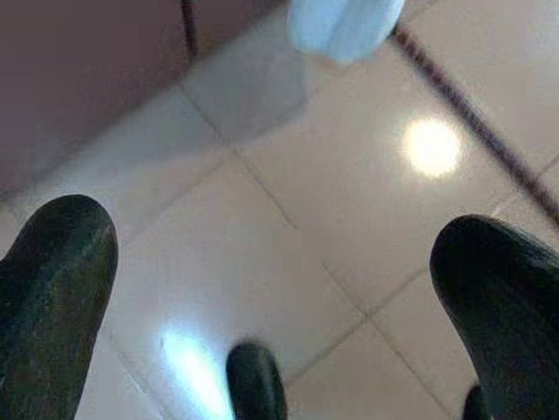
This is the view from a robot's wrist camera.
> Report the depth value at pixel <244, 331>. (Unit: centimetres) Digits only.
70.9
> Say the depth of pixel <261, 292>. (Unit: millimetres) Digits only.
718
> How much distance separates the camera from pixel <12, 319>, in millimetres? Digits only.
62
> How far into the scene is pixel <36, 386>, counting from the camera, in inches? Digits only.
2.5
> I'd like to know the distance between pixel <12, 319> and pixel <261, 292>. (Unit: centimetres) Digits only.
66.4
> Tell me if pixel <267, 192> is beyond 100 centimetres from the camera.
nope
